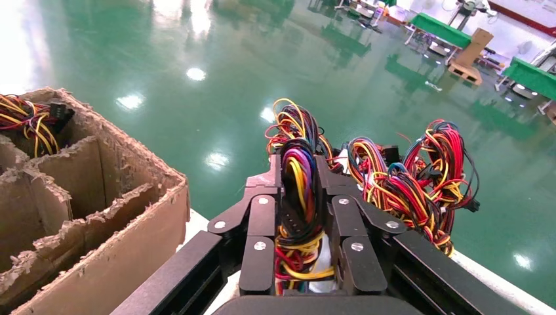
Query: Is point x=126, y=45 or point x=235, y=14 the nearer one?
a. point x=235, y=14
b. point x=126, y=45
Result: b
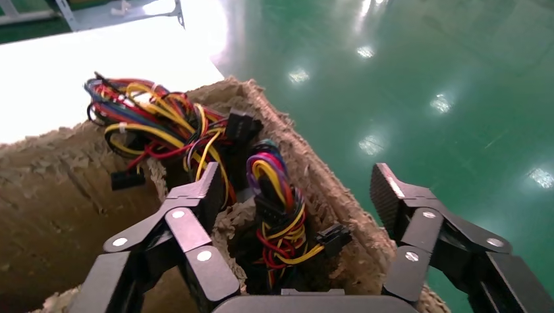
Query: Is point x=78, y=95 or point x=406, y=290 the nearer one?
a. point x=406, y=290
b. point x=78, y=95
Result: a
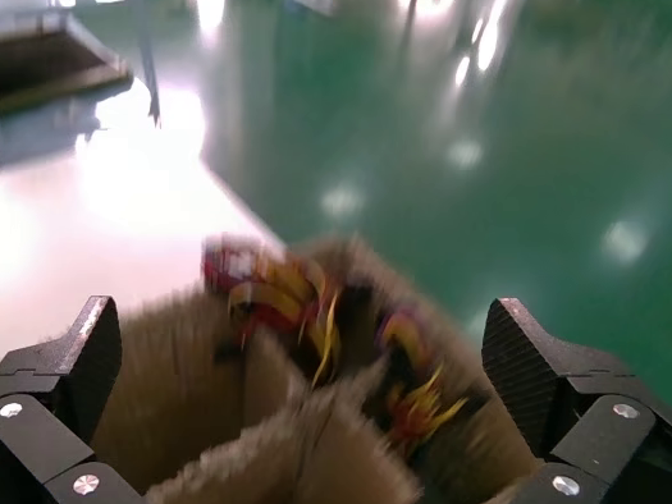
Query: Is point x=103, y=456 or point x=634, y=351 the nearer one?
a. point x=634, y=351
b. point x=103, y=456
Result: b
